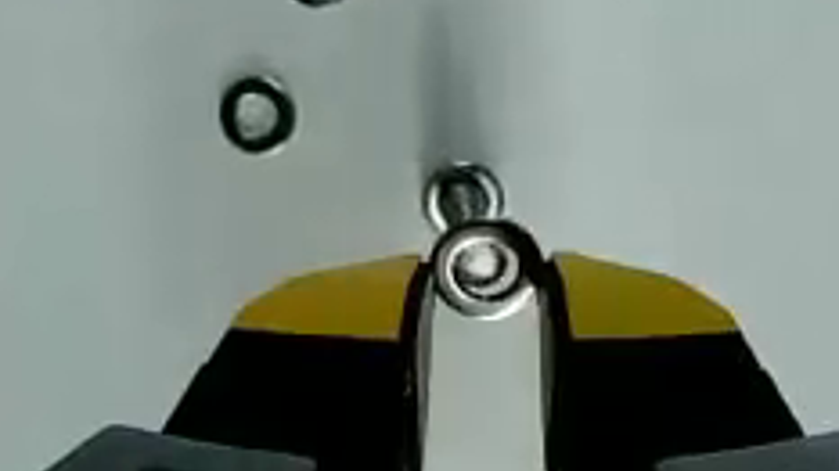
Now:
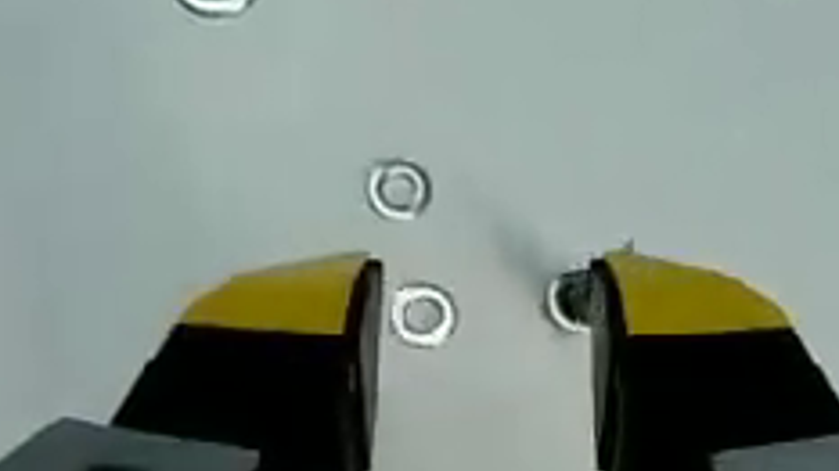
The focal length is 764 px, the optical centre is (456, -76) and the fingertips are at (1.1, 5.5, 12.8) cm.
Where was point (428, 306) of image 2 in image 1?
[269, 109]
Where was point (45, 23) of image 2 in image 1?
out of view
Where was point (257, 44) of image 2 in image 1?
out of view
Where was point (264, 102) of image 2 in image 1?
out of view
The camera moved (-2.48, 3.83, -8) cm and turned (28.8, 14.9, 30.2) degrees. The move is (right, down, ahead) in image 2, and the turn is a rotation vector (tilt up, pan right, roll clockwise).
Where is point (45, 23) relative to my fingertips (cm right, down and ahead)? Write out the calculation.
In image 1: out of view, so can't triangulate
Depth: about 25.2 cm
Right of the camera: about -15.3 cm
Down from the camera: about 3.7 cm
From the fingertips = (right, down, depth) - fingertips = (-15.3, 3.7, 25.2) - (1.1, 5.5, 12.8) = (-16.4, -1.8, 12.4) cm
Between the fingers? no
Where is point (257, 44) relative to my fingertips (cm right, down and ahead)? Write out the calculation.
In image 1: out of view, so can't triangulate
Depth: about 25.5 cm
Right of the camera: about -6.9 cm
Down from the camera: about 4.2 cm
From the fingertips = (right, down, depth) - fingertips = (-6.9, 4.2, 25.5) - (1.1, 5.5, 12.8) = (-8.0, -1.3, 12.7) cm
Between the fingers? no
